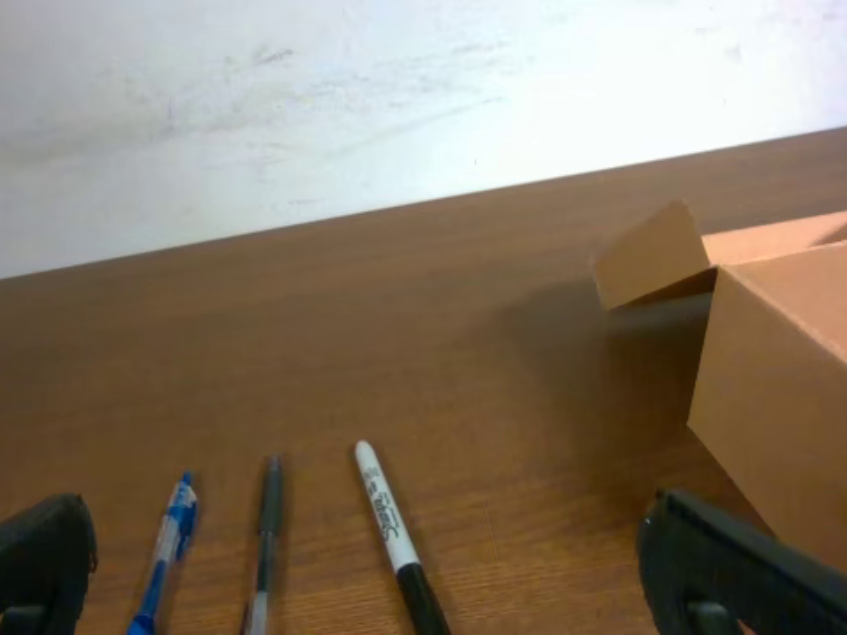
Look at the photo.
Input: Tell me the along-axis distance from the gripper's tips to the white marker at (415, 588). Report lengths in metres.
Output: Approximately 0.103 m.
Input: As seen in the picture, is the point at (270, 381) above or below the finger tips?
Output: Above.
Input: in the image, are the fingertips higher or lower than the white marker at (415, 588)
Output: Higher.
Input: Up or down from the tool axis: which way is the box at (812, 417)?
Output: Down.
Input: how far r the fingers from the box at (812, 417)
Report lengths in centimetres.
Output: Approximately 21.2 cm.
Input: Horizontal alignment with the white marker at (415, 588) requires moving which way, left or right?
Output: Right.
